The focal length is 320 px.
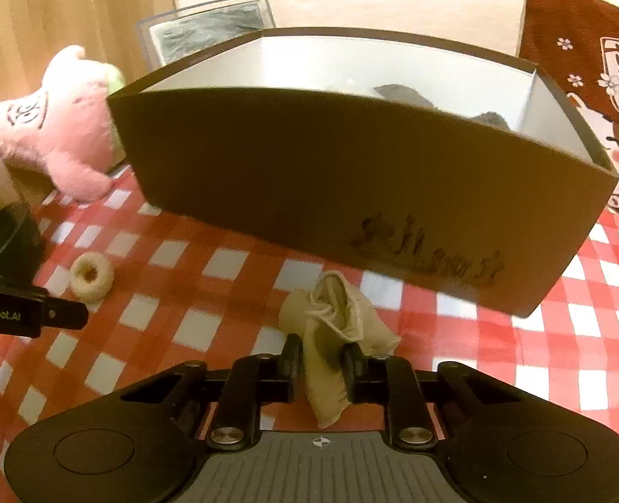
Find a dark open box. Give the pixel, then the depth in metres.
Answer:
[322, 175], 0.169 metres

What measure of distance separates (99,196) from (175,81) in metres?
0.153

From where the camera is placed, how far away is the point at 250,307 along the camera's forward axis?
20.1 centimetres

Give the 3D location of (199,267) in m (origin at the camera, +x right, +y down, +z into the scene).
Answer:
(-0.081, 0.011, 0.227)

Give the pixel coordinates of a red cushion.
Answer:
[601, 97]

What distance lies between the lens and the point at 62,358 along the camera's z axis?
0.582ft

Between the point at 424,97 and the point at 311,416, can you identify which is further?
the point at 424,97

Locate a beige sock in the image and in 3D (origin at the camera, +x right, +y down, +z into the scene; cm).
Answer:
[335,334], at (1.0, 3.3, 12.4)

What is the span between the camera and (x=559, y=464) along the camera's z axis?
0.116 feet

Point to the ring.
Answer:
(92, 277)

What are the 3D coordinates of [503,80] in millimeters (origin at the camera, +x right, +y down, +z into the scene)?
(205, -187, 262)

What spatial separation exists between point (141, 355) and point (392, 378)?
17.0 cm

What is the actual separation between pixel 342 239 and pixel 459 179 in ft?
0.280

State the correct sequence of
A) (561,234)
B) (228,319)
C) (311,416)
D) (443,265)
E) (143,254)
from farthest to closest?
1. (143,254)
2. (228,319)
3. (443,265)
4. (311,416)
5. (561,234)

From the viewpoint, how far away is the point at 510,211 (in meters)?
0.130

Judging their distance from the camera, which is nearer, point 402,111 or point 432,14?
point 402,111

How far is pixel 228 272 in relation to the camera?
0.726 feet

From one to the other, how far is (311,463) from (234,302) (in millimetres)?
164

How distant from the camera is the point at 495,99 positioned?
0.925 ft

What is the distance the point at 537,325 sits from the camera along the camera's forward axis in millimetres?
169

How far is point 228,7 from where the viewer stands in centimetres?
38.5
